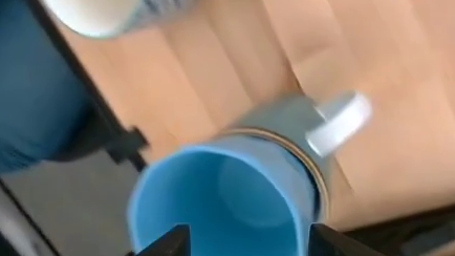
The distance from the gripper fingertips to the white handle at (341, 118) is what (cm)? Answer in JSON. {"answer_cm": 10.6}
